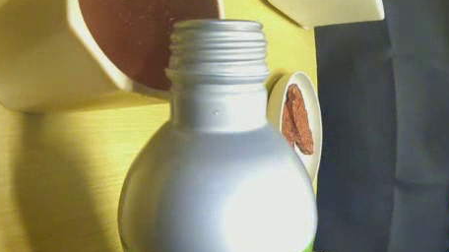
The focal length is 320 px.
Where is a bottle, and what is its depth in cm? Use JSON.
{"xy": [217, 214], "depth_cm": 7.7}
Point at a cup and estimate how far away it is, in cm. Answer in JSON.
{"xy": [52, 47], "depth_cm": 8.6}
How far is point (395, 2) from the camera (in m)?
0.567
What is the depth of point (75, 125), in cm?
18.3
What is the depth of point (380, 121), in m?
0.630
